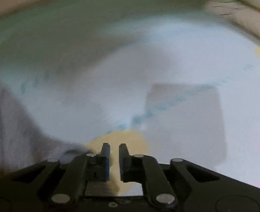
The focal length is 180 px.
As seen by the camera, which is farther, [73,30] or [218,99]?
[73,30]

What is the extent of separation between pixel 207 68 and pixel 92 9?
38.9cm

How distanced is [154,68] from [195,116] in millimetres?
107

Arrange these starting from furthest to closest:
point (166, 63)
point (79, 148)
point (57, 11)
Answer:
point (57, 11), point (166, 63), point (79, 148)

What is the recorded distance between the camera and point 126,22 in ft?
1.323

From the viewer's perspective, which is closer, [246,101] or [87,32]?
[246,101]

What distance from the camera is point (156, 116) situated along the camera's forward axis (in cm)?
21.9

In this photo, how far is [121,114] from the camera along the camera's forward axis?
22.3 centimetres

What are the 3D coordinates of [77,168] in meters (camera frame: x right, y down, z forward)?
(-0.025, 0.030, 0.079)

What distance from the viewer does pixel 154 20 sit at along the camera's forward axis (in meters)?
0.410

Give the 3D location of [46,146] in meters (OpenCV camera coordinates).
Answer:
(-0.098, 0.047, 0.190)

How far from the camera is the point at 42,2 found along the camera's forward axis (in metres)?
0.493

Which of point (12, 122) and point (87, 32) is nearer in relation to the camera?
point (12, 122)

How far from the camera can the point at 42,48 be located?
346 mm

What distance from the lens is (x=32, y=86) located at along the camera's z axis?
0.264 metres

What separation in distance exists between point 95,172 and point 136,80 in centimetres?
18.5

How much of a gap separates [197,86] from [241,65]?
12.6cm

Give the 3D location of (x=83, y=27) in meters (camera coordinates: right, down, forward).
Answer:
(-0.110, -0.194, 0.400)

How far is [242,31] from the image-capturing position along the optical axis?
381 millimetres

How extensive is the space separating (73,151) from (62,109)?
0.070 m

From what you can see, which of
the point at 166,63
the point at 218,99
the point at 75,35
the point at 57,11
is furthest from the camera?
the point at 57,11

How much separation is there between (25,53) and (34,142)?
9.89 inches

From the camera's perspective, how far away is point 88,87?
10.16 inches
